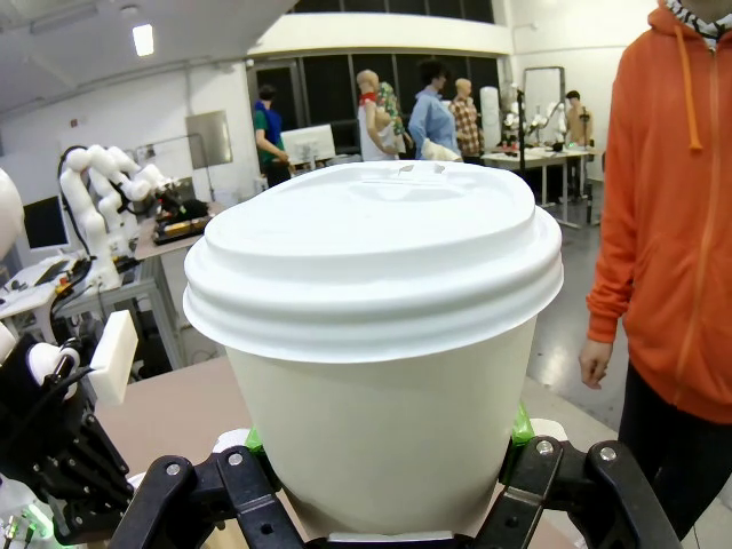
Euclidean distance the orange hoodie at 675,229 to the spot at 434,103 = 2.48 meters
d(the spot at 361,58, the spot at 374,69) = 0.28 meters
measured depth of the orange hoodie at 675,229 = 0.47 meters
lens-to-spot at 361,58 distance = 6.15 meters
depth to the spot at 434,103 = 2.66 meters
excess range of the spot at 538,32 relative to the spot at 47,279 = 4.06 meters
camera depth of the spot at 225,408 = 0.72 meters
